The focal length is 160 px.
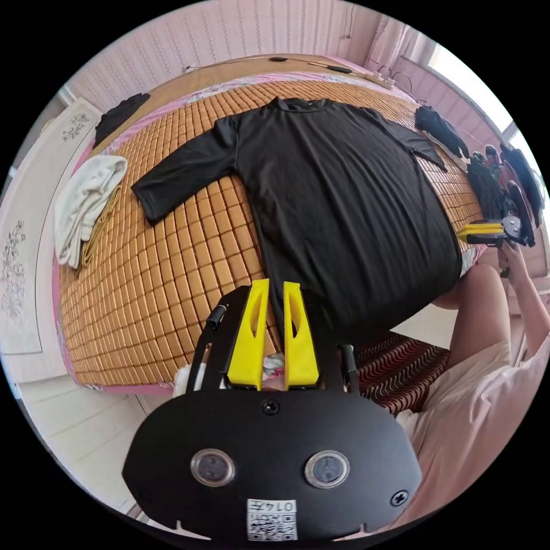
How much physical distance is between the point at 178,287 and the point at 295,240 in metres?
0.224

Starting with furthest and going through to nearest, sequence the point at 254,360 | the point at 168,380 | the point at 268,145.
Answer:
the point at 268,145 > the point at 168,380 > the point at 254,360

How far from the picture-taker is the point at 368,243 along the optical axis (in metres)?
0.269

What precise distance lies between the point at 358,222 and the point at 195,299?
1.078ft

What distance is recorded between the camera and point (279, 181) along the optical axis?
282mm

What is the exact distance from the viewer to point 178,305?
0.841 ft

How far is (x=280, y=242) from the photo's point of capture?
0.869 ft

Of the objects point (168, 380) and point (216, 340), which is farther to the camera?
point (168, 380)

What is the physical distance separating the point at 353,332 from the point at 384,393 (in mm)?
225

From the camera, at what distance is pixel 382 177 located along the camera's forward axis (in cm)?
28.7

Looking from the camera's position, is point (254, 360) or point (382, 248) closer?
point (254, 360)

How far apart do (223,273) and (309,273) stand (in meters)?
0.144

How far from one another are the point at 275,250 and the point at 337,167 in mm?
241

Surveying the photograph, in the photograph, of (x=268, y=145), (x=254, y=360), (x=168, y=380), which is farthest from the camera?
(x=268, y=145)

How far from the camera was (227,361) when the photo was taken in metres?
0.065

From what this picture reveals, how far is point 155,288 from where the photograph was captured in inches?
10.26

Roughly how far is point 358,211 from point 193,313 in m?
0.359

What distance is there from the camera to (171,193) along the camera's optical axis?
28.0cm

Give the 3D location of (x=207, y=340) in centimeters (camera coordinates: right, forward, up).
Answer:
(-3.5, 7.4, -3.0)

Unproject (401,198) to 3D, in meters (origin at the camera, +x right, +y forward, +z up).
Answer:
(0.294, 0.280, 0.192)

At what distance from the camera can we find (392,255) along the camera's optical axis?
0.266m

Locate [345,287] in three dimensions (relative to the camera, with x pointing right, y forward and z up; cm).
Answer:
(11.8, 26.0, -1.1)

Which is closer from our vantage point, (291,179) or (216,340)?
(216,340)
